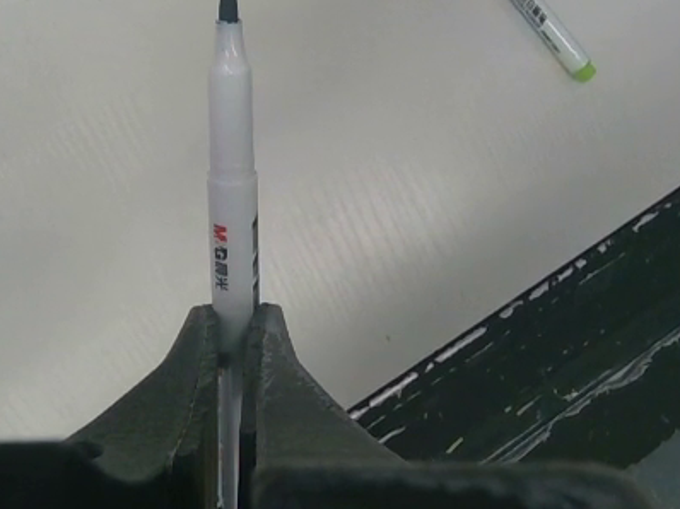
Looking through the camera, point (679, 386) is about 36.9 cm away.
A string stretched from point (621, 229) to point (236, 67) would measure 27.8 cm.
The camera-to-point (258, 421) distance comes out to 8.6 cm.
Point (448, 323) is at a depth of 31.7 cm.
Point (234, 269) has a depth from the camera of 13.5 cm.
